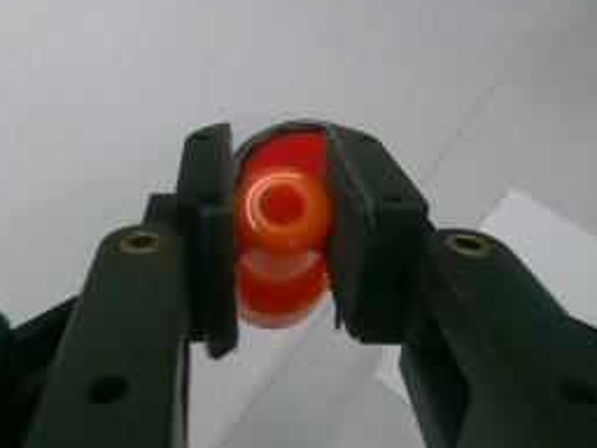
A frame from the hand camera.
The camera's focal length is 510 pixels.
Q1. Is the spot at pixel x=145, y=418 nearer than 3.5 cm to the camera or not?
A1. No

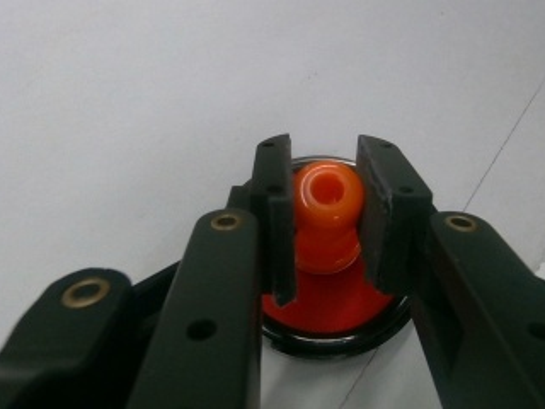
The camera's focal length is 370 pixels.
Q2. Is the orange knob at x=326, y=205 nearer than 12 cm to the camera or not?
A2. Yes

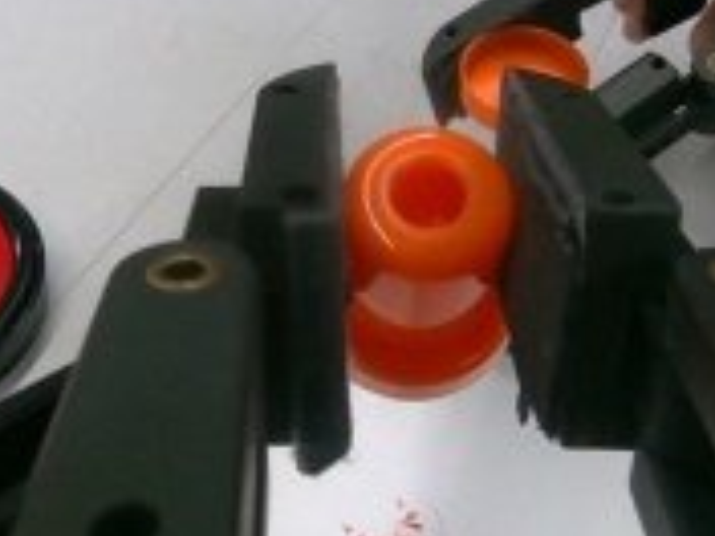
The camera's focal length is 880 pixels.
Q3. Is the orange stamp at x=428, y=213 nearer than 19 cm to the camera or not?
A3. Yes

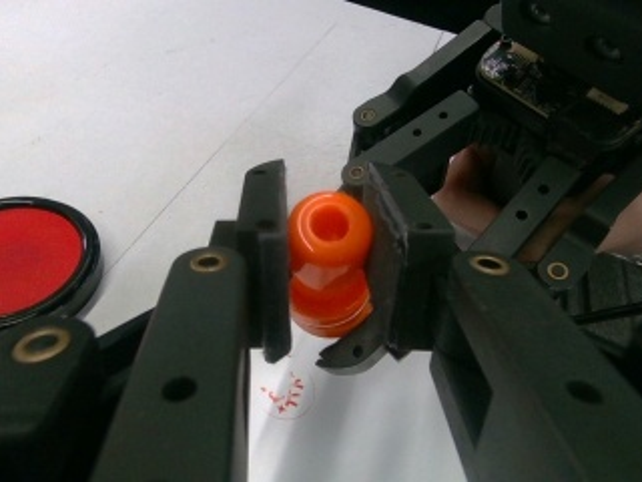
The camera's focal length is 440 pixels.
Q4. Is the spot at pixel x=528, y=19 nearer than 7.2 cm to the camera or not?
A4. No

